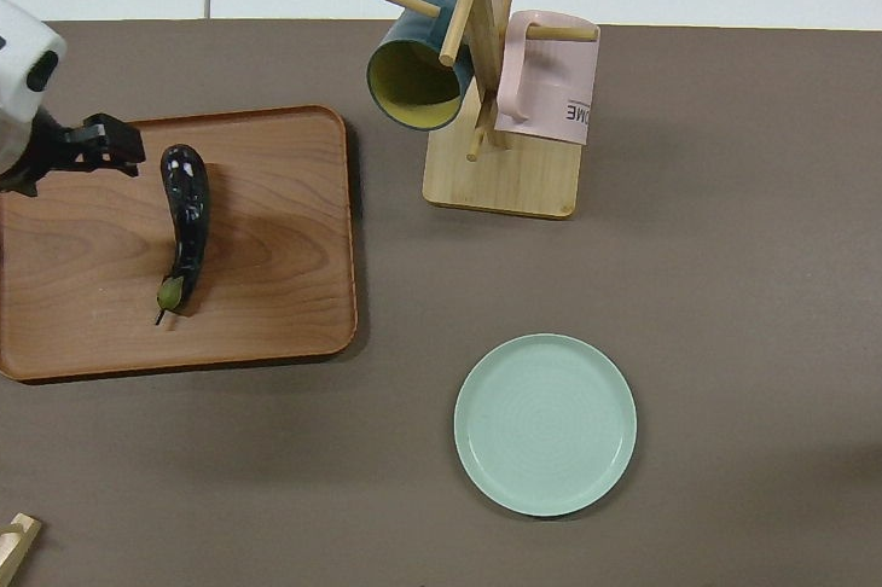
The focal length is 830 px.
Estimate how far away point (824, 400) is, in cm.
85.2
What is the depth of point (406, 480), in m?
0.844
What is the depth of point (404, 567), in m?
0.841
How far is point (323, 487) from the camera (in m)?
0.845
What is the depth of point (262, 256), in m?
0.855
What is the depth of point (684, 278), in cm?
86.9
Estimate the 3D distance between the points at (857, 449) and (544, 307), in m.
0.353
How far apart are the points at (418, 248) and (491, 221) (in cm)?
8.1
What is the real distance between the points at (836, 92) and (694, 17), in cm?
17.2
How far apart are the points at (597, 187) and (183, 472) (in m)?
0.519
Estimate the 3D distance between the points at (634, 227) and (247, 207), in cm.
40.5
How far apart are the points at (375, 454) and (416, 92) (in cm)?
35.3
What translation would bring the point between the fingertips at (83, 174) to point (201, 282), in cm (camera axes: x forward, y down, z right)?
8.6, 8.6, 7.0
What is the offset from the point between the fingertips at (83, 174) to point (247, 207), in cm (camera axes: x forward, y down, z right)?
9.8, 0.7, 11.3
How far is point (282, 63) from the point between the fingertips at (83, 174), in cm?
23.9
